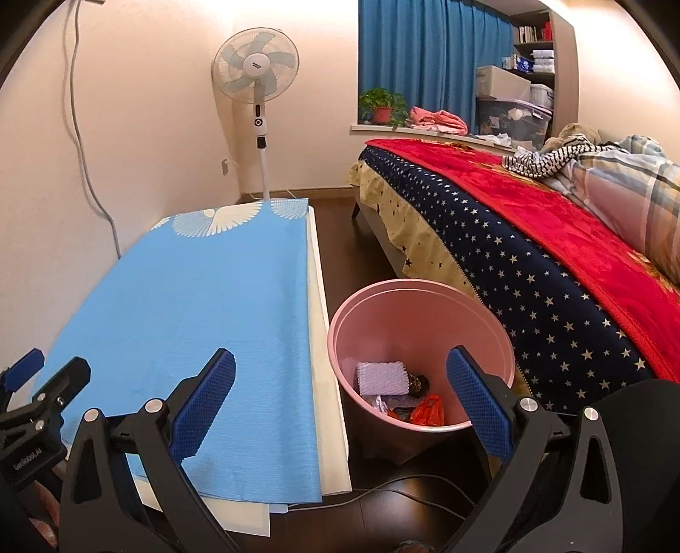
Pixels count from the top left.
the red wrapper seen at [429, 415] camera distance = 38.2 cm
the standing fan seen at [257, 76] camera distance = 93.8 cm
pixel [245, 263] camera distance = 44.8 cm
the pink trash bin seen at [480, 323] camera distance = 35.4 cm
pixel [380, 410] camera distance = 41.0 cm
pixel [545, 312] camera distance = 23.2 cm
